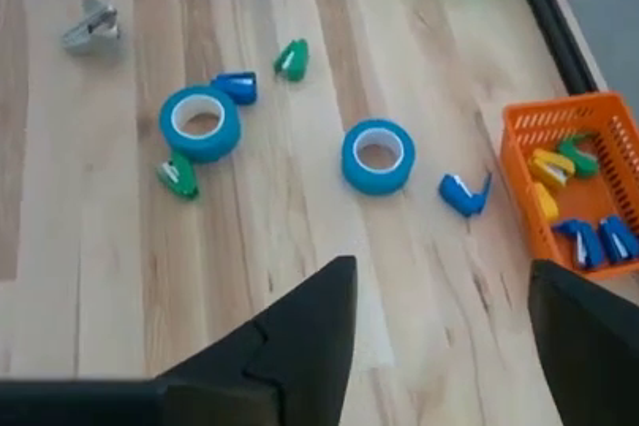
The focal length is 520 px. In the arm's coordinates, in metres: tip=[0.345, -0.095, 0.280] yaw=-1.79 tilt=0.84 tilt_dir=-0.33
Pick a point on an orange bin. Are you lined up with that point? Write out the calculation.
Orange bin: at (597, 200)
Where the gripper would land if it went straight down: (361, 400)
Error right in the picture ≈ 0.204 m
Error up in the picture ≈ 0.167 m
Picture right, in the arm's axes = (cos(yaw), sin(yaw)) = (cos(-1.79), sin(-1.79)) = (-0.217, -0.976)
Picture up, in the arm's axes = (-sin(yaw), cos(yaw)) = (0.976, -0.217)
Move = error right * picture right + error up * picture up = 0.204 * (-0.217, -0.976) + 0.167 * (0.976, -0.217) = (0.119, -0.235) m
New position = tip + move = (0.345, -0.095) + (0.119, -0.235) = (0.464, -0.330) m
Length of the move = sqrt(0.119^2 + (-0.235)^2) = 0.263 m
Lined up (within 0.02 m)? 0.263 >= 0.02, so no
